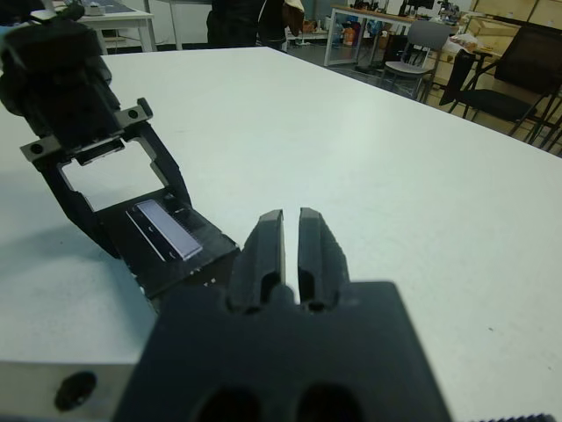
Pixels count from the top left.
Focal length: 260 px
Question: How far apart are the spot at x=160, y=94 and the spot at x=481, y=97 in real space, point to point? Report lengths in cm. Just the number.
Answer: 250.0

Question: distance camera the spot at x=481, y=97
Report lengths in cm. Just the number.
Answer: 205.2

Question: From the camera's point of view, how much farther is the spot at x=407, y=120 than the spot at x=273, y=163? Report lengths in cm. Just the number.
Answer: 14.6

